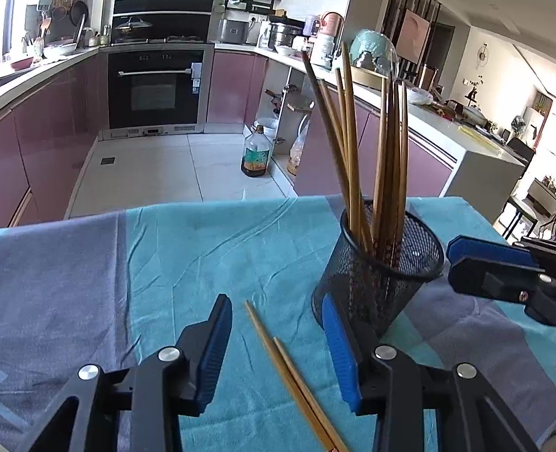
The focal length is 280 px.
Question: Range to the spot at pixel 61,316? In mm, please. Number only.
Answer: 165

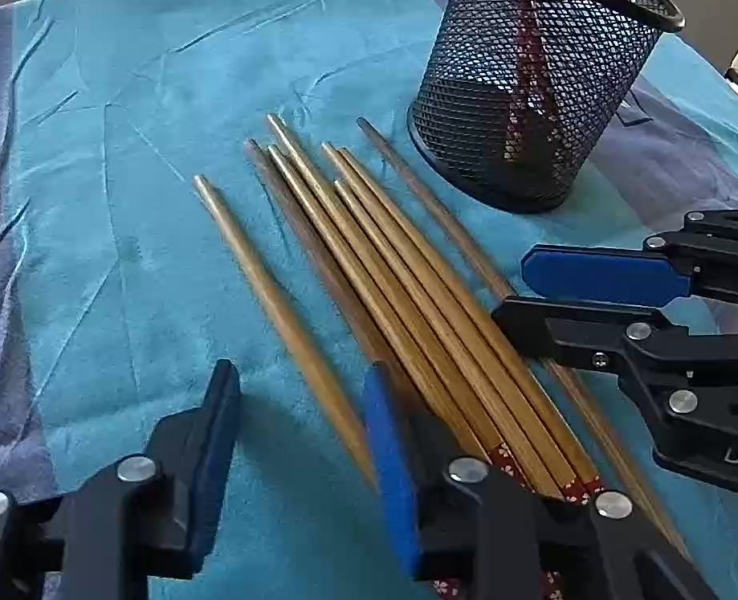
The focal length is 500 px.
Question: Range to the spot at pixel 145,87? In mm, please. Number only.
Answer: 167

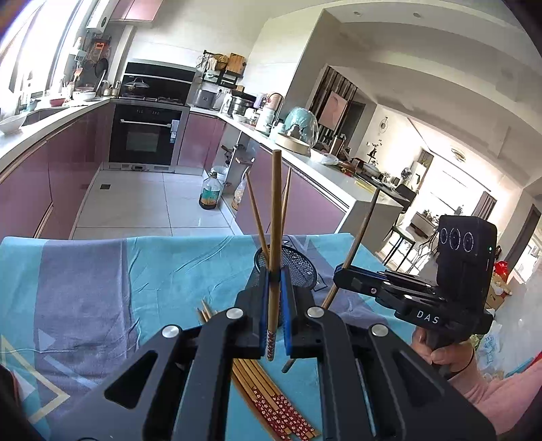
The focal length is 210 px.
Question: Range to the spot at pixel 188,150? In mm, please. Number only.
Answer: 2012

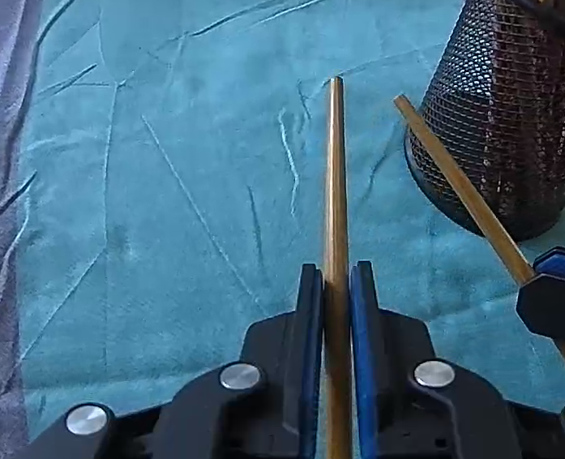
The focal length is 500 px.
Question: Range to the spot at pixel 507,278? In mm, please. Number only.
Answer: 169

